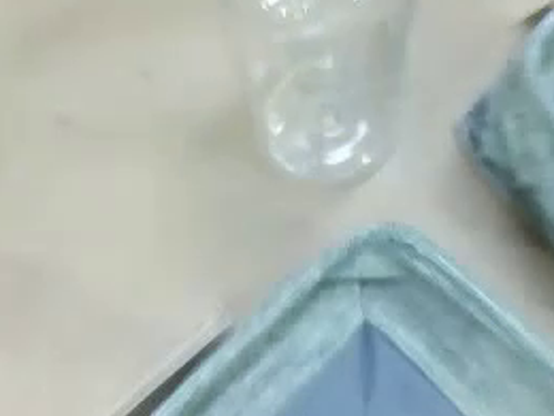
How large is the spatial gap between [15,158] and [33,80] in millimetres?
53

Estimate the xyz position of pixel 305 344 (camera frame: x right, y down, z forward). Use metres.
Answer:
(0.015, 0.073, 0.407)

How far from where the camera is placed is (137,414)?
0.417m

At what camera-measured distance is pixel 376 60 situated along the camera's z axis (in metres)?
0.307

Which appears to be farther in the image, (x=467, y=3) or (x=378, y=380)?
(x=467, y=3)

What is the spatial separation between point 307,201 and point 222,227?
51 mm

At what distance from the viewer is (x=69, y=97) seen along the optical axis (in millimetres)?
469

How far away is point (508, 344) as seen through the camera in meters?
0.376

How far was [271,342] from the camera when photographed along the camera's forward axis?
1.263 ft

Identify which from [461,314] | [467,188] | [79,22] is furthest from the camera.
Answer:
[79,22]

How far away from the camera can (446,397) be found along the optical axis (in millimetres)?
398

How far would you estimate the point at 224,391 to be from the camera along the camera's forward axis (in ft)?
1.291

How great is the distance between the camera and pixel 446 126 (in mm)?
442

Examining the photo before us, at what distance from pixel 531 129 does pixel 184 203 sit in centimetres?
20.3

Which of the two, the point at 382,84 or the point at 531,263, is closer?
the point at 382,84

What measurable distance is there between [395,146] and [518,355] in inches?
5.41

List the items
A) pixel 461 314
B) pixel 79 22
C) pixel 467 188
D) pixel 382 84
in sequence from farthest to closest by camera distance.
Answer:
pixel 79 22
pixel 467 188
pixel 461 314
pixel 382 84

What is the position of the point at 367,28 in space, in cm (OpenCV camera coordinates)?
(3.3, -6.6, 27.8)

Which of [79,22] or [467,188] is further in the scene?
[79,22]

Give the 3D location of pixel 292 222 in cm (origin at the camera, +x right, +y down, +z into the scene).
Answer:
(0.9, 0.8, 43.6)

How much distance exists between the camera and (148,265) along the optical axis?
1.437 ft

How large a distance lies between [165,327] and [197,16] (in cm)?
19.3

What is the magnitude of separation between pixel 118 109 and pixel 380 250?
0.191 meters
